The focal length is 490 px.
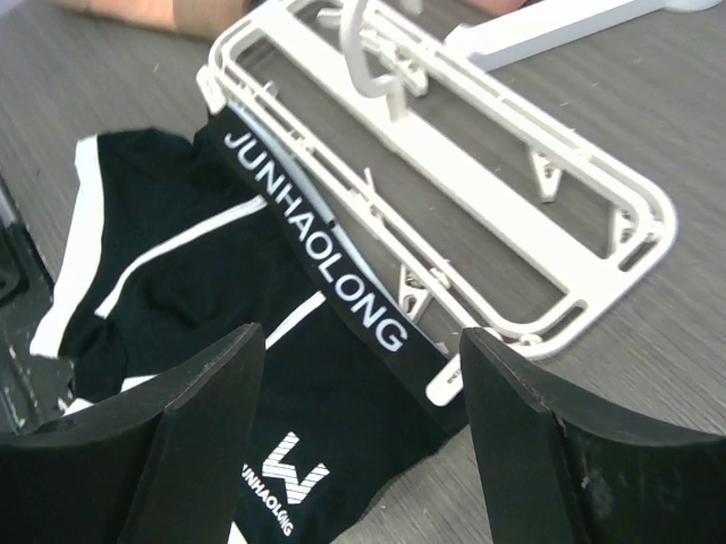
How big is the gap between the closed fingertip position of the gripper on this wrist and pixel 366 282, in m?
0.164

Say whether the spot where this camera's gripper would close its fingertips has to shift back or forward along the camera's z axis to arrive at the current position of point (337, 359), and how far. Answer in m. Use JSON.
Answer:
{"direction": "forward", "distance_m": 0.152}

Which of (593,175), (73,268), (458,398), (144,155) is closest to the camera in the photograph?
(458,398)

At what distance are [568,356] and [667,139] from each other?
6.42 inches

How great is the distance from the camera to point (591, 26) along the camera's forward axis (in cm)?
35.5

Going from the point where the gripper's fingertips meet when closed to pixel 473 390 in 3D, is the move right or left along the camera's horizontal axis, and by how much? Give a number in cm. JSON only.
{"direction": "right", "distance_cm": 3.1}

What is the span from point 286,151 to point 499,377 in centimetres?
28.4

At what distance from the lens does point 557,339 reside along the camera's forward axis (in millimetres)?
251

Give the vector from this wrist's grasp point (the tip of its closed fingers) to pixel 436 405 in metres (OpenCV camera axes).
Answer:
(0.043, 0.056, 0.127)

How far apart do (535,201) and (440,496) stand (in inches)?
7.60

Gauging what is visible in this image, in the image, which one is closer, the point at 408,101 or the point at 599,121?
the point at 599,121

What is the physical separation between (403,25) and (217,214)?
0.658 ft

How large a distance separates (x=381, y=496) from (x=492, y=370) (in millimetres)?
193

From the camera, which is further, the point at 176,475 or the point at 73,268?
the point at 73,268

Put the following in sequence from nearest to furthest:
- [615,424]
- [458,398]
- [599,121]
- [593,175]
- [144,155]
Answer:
[615,424] < [458,398] < [593,175] < [599,121] < [144,155]

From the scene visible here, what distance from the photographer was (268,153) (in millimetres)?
345

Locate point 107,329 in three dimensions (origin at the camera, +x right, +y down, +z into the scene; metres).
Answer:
(-0.178, 0.040, 0.342)

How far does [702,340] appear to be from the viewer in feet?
0.882

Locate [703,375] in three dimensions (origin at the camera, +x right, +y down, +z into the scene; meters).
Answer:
(0.186, 0.057, 0.262)

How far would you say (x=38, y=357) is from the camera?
0.355m

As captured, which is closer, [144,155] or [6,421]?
[6,421]

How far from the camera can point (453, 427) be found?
0.885 ft

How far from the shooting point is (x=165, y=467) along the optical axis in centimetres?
8.0

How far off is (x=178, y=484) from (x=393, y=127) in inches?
11.20

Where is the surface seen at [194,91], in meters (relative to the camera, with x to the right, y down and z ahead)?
(-0.146, -0.157, 0.427)

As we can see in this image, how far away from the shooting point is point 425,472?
0.897 ft

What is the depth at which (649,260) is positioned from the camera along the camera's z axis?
0.259m
